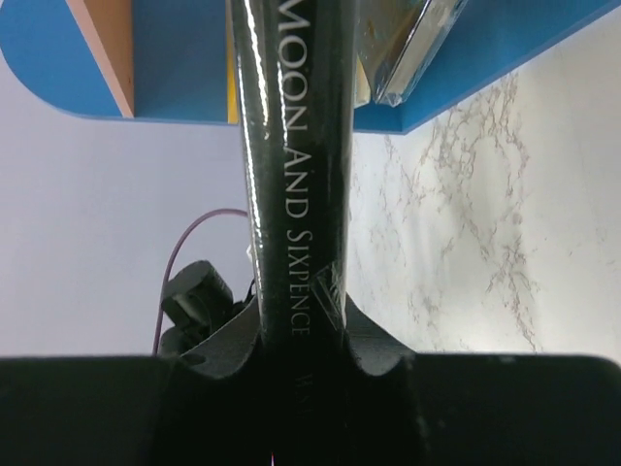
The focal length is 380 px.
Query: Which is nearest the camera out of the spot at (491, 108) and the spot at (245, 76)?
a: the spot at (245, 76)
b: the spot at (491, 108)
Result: a: the spot at (245, 76)
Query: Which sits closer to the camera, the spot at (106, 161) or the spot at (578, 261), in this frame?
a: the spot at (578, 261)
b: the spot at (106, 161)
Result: a: the spot at (578, 261)
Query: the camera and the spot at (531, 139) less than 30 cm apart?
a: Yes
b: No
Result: b: No
